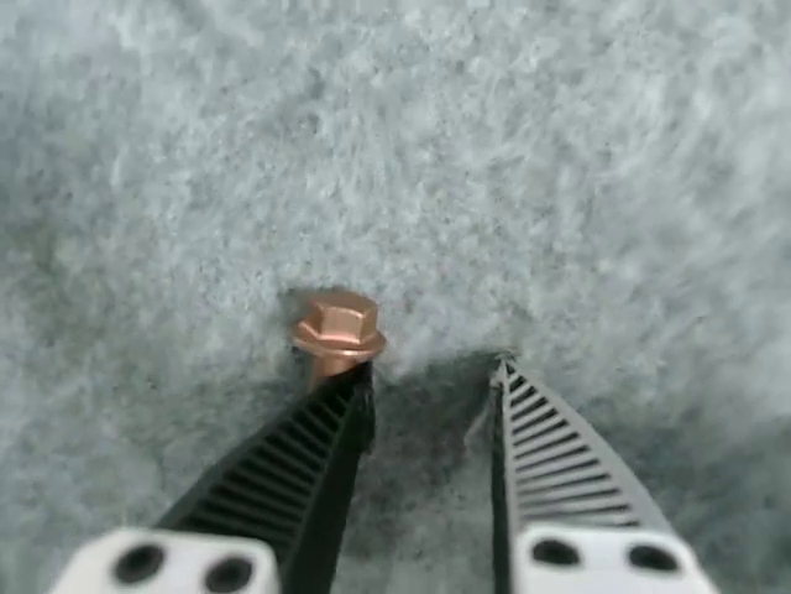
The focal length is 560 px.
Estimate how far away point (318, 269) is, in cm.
12.2
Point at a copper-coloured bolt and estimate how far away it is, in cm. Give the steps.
Location: (339, 333)
Edge pixels: (298, 347), (376, 321)
Size in pixels = sqrt((376 - 298)^2 + (347 - 321)^2) = 82 px
Actual size: about 1.7 cm
Depth = focal length * actual size / size in pixels = 560 * 1.7 / 82 = 11.6 cm
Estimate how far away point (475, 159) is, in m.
0.11
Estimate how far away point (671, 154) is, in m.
0.11
